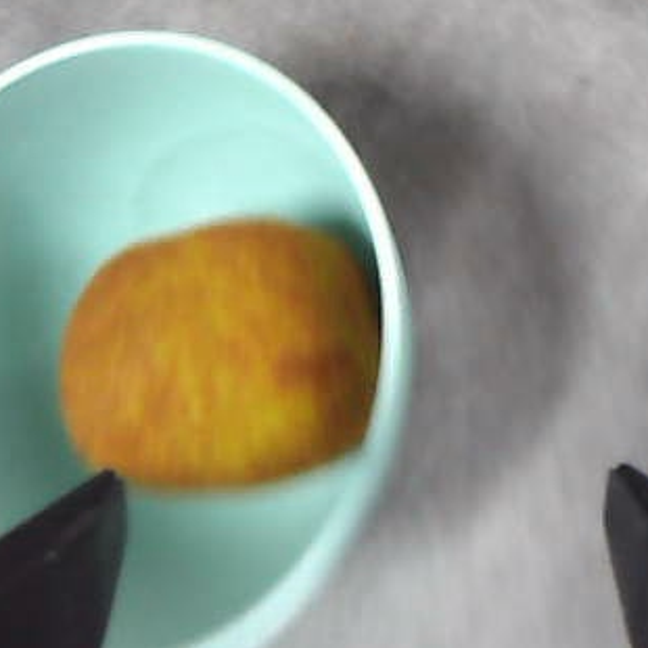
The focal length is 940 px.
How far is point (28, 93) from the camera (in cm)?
19.5
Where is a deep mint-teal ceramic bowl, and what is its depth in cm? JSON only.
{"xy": [124, 139], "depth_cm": 21.1}
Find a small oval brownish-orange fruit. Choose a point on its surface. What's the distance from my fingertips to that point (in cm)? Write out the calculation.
Where the fingertips would meet: pixel (369, 499), depth ≈ 12.3 cm
Small oval brownish-orange fruit: pixel (222, 339), depth ≈ 17.7 cm
Forward = object depth − fingertip depth = 17.7 − 12.3 = 5.4 cm
Right of the fingertips ≈ -2.7 cm
Down from the fingertips ≈ -1.7 cm
Distance = √(forward² + right² + down²) = √(5.4² + (-2.7)² + (-1.7)²) = 6.3 cm
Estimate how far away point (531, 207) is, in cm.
20.9
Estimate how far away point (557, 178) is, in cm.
20.9
